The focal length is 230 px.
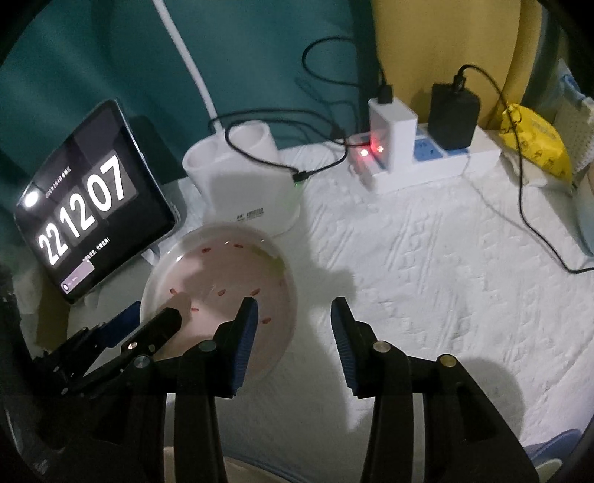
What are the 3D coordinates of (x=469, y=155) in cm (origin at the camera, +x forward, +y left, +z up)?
(18.0, -18.9, 9.4)

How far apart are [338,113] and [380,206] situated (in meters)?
0.118

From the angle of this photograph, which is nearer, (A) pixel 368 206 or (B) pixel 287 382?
(B) pixel 287 382

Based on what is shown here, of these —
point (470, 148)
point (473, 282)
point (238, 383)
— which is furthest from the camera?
point (470, 148)

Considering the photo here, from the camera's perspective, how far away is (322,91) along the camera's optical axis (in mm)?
202

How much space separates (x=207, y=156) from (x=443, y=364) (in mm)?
228

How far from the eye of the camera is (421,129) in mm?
208

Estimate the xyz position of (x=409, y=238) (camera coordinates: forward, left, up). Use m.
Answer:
(0.181, -0.100, 0.004)

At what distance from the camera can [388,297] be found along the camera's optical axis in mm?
162

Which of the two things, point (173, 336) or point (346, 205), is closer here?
point (173, 336)

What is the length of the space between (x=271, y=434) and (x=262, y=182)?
0.720 ft

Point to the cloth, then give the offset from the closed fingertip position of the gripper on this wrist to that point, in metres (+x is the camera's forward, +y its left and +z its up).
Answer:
(427, 267), offset (0.035, -0.108, 0.016)

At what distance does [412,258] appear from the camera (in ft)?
0.564

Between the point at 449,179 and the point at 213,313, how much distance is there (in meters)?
0.269

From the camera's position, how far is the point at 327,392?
0.137 m

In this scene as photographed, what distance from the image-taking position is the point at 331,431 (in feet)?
0.396

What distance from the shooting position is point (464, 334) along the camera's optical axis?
0.130 m

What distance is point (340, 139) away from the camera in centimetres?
25.0
